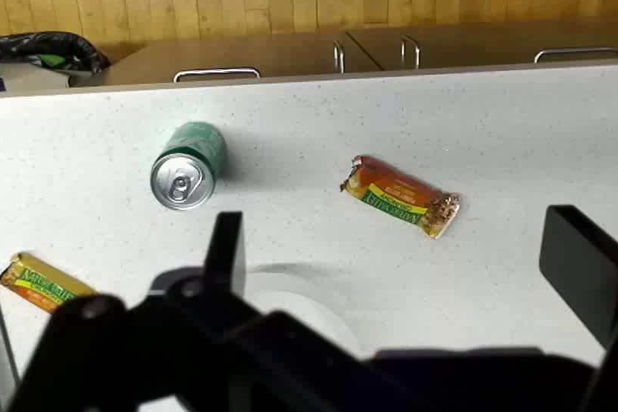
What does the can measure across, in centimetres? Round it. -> 5 cm
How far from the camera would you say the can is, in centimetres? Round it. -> 48 cm
